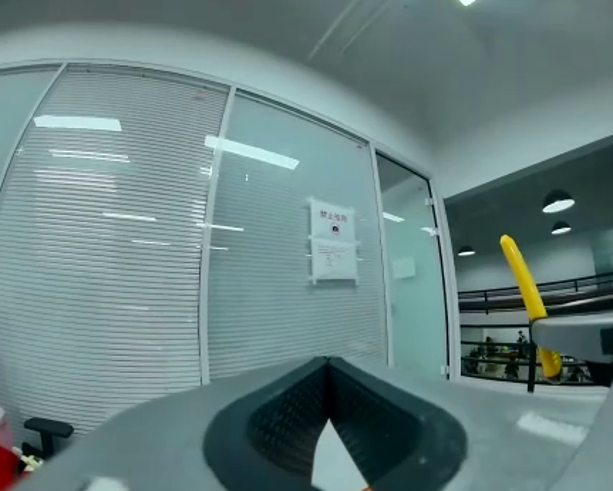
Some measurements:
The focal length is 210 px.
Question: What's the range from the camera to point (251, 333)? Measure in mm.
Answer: Estimated at 899 mm.

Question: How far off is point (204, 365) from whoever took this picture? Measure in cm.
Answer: Close to 75.7 cm.

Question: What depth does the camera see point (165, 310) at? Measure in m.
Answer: It's about 0.759 m away.

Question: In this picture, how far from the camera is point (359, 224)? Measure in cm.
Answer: 132.3 cm.

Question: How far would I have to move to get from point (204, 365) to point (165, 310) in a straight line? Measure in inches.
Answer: roughly 10.4 in

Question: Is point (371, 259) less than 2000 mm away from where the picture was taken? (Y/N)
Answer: Y

